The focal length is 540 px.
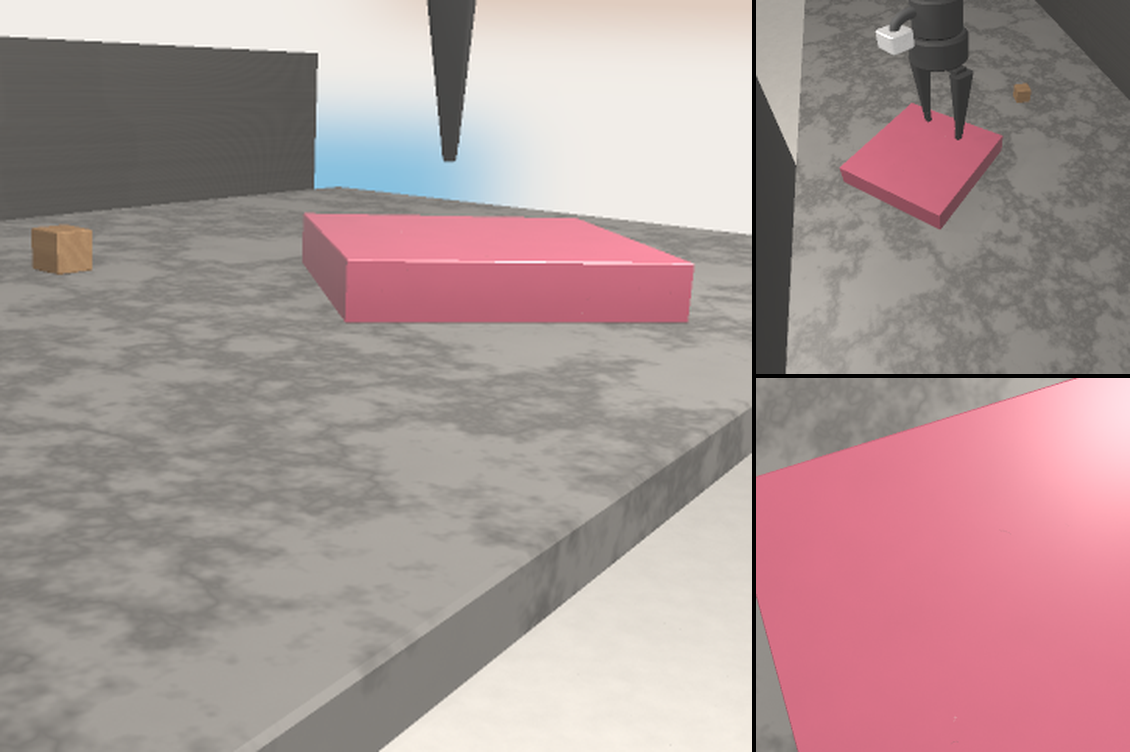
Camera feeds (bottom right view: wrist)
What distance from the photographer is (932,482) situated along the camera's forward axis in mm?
213

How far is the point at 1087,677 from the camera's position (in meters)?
0.201

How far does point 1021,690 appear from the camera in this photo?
0.671ft

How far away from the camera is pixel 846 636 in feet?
0.708

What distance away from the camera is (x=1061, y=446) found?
20.6 cm

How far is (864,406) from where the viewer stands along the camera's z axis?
0.258 m

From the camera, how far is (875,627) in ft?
0.703

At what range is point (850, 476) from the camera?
21.8cm

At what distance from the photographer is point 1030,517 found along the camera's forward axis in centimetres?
20.7
